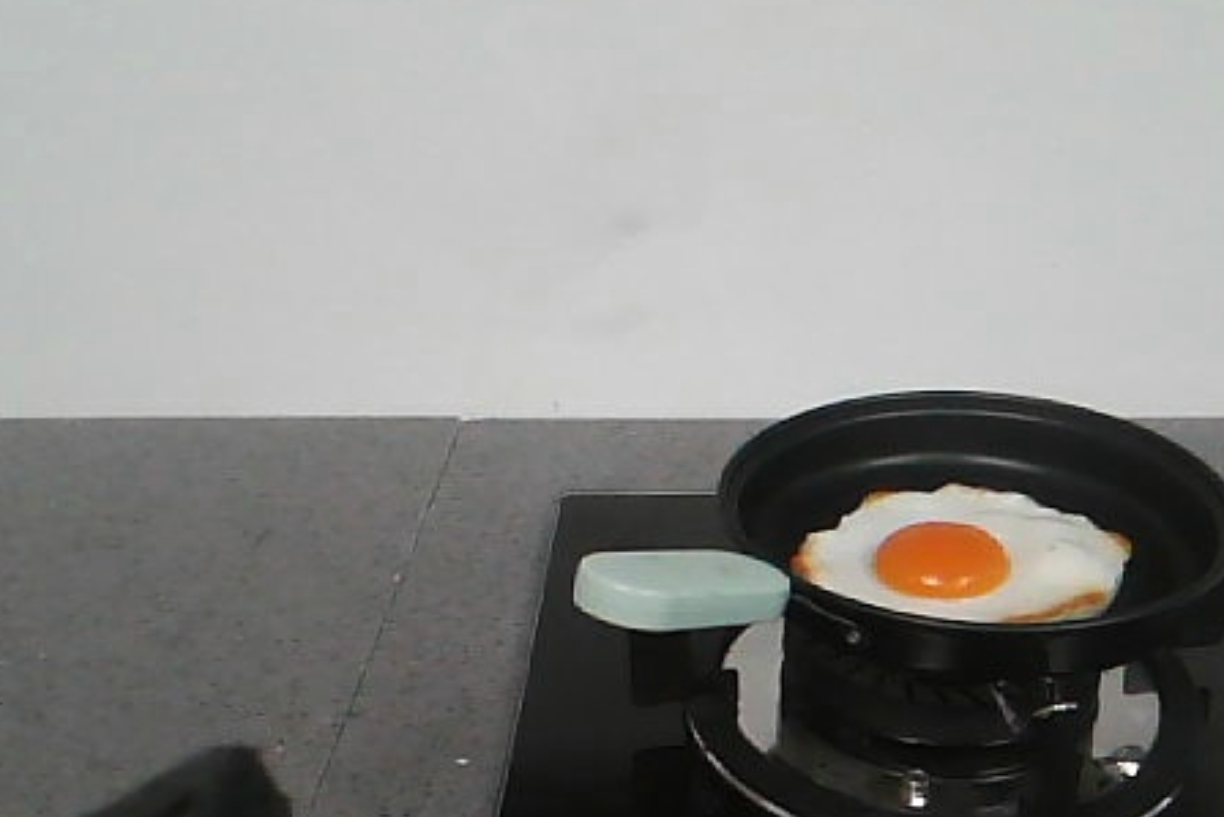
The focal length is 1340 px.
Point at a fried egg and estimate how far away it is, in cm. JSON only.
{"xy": [960, 550], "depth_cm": 42.0}
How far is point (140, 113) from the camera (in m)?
0.613
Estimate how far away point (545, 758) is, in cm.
44.6
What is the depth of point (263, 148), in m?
0.624
